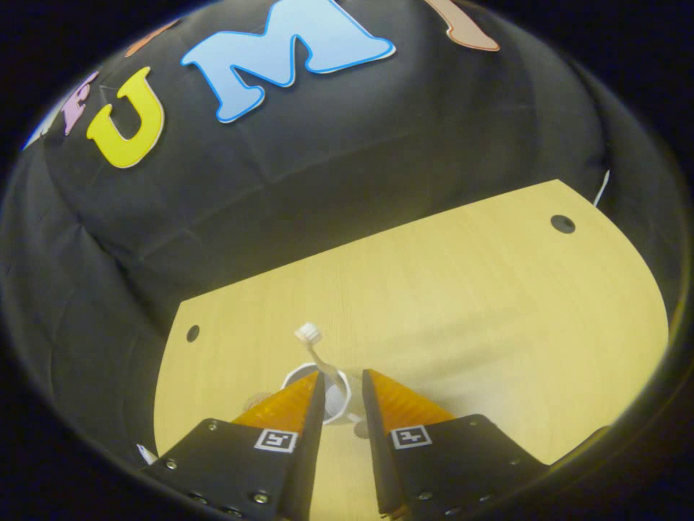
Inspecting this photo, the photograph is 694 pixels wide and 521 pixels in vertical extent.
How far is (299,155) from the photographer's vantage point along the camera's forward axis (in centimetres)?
38.7

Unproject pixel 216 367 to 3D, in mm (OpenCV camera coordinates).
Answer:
(-214, 194, 311)

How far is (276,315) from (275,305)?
0.083ft

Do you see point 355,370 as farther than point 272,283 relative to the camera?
No

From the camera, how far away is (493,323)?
228 millimetres

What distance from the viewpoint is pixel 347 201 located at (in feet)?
1.43

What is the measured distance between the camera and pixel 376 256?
0.39 metres

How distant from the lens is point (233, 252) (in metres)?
0.53

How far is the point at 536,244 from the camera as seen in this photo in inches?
10.84

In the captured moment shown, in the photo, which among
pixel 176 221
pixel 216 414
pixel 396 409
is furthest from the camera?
pixel 176 221

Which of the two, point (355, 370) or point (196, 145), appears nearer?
point (355, 370)

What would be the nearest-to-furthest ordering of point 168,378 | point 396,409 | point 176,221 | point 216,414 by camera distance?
point 396,409, point 216,414, point 168,378, point 176,221

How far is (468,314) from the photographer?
251 millimetres

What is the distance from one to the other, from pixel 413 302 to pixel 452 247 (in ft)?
0.40

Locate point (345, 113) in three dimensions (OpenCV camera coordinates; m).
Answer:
(0.002, -0.285, 0.336)

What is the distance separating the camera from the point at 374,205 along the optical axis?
0.43m

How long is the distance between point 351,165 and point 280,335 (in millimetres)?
342

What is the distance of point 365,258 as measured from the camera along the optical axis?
0.40 m

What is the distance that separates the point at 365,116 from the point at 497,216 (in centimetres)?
29.6

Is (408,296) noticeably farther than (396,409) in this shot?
Yes

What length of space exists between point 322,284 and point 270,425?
31.5 cm

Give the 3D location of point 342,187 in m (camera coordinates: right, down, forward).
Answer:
(-0.007, -0.154, 0.420)

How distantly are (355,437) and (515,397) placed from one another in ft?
0.58
